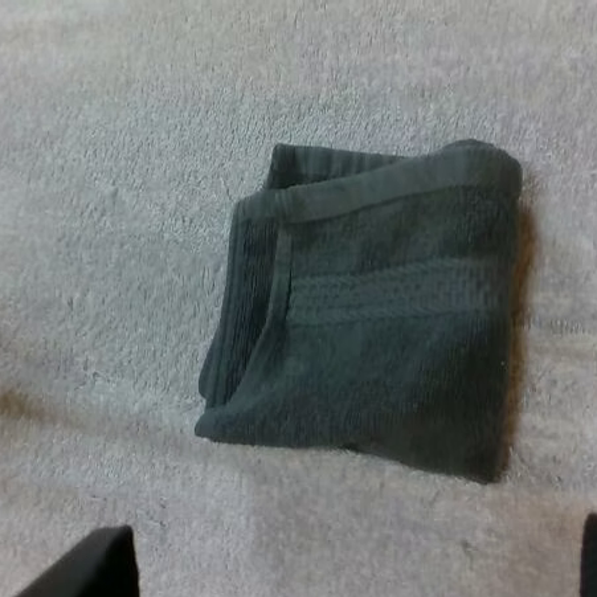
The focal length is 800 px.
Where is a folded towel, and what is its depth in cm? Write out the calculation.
Position in the image: (376, 311)
Endpoints: (347, 448), (382, 156)
Size in the image = √((382 - 347)² + (448 - 156)²) = 294 px
Actual size ≈ 14.8 cm
Depth = focal length × actual size / size in the image = 800 × 14.8 / 294 = 40.3 cm
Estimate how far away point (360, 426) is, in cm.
38.0
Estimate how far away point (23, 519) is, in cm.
44.7
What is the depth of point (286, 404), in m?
0.397
